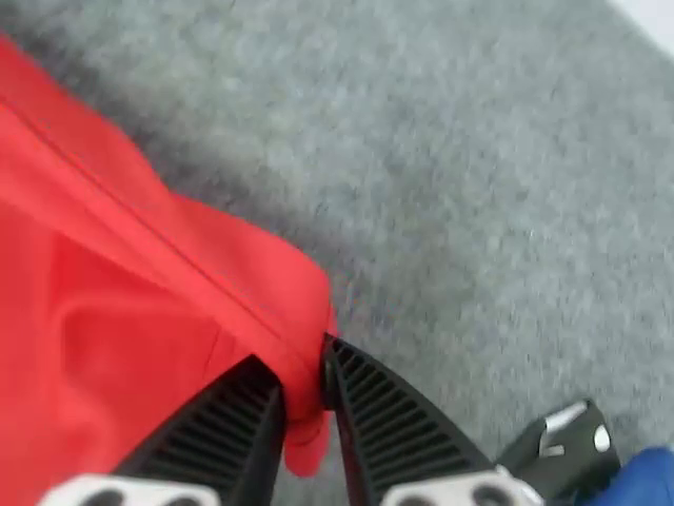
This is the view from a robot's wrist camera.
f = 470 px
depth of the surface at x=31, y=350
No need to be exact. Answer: Approximately 147 millimetres
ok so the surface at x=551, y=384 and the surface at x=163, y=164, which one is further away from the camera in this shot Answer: The surface at x=551, y=384
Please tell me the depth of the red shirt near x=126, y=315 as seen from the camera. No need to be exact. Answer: Approximately 155 millimetres
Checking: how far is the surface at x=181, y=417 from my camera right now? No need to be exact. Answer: Approximately 91 millimetres
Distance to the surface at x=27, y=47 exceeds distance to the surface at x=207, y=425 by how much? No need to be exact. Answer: Approximately 63 millimetres
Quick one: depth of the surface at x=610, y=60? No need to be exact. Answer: Approximately 276 millimetres
